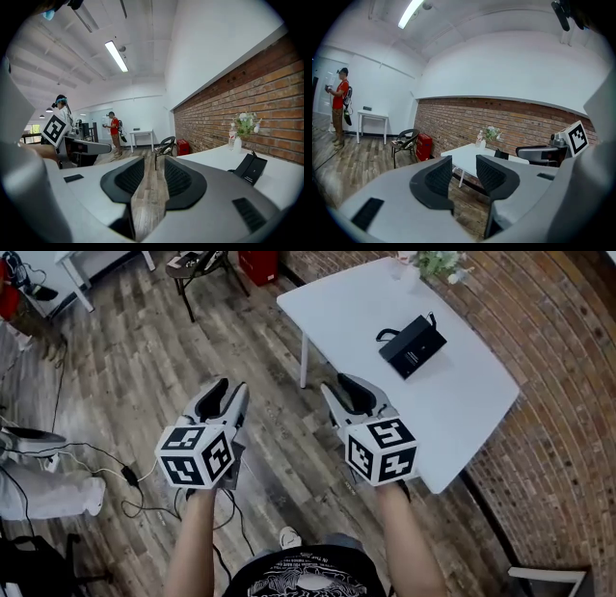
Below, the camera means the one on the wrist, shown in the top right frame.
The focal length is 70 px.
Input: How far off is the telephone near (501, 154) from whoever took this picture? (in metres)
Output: 0.54 m.
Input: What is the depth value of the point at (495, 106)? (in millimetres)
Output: 953 mm.
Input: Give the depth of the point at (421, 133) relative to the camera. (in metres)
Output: 1.53 m.
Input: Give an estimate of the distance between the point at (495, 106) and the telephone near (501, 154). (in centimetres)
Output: 65 cm.
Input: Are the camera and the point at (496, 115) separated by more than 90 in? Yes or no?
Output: No.
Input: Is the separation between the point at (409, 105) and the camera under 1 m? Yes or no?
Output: No.
